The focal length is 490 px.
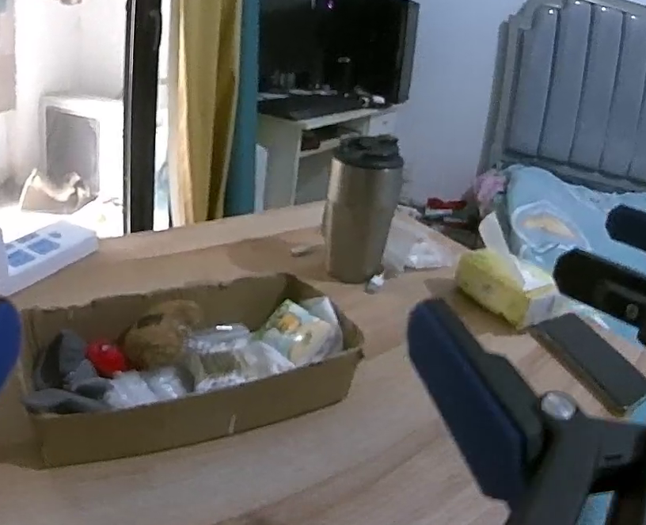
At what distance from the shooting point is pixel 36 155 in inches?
94.03

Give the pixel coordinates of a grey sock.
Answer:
(68, 369)

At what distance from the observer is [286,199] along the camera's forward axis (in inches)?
60.78

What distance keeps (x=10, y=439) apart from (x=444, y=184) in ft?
7.505

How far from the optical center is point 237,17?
1101 mm

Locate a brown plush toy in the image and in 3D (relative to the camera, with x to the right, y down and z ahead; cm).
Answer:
[162,329], at (-12.4, 5.6, 37.0)

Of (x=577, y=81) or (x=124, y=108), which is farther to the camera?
(x=577, y=81)

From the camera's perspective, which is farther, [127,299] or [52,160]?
[52,160]

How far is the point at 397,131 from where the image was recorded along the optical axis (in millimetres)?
2291

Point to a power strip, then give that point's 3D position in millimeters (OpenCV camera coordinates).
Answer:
(32, 253), at (-335, 0, 495)

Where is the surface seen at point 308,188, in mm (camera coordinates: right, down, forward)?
(-52, -267, 1755)

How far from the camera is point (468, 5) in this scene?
1968 mm

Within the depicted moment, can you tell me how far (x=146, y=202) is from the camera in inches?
57.97

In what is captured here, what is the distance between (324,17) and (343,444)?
1.933 m

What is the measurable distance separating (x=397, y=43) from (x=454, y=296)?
1.560m

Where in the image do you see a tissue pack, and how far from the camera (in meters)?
(501, 279), 0.547 meters

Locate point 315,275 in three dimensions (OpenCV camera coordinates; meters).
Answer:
(-0.009, 0.017, 0.616)

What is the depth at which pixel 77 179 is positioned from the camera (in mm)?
2389

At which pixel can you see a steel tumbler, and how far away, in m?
[360,211], 0.557 m

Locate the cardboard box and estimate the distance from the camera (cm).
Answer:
(195, 398), 31.4 cm

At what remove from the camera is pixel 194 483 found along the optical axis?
32.3cm

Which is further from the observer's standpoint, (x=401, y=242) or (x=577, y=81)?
(x=577, y=81)

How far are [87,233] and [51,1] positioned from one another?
1.464 meters
